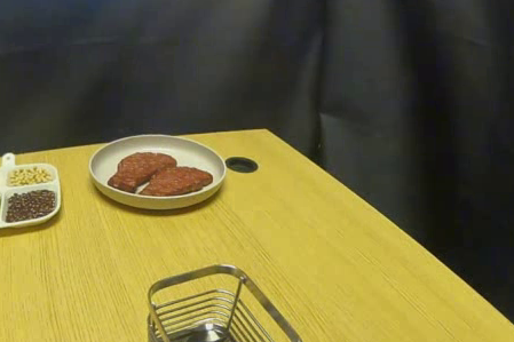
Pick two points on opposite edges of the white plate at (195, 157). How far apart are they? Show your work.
Physical size ≈ 19.4 cm
Opposite edges: (91, 172), (226, 172)
Size in pixels = 226 - 91 = 135 px
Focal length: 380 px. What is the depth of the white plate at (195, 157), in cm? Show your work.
Distance from the camera = focal length × physical size / size in pixels = 380 × 19.4 / 135 = 54.6 cm
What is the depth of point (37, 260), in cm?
37.3
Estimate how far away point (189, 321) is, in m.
0.307
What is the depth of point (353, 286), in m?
0.351
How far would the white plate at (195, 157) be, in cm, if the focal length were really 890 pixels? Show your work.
Distance from the camera = focal length × physical size / size in pixels = 890 × 19.4 / 135 = 127.9 cm
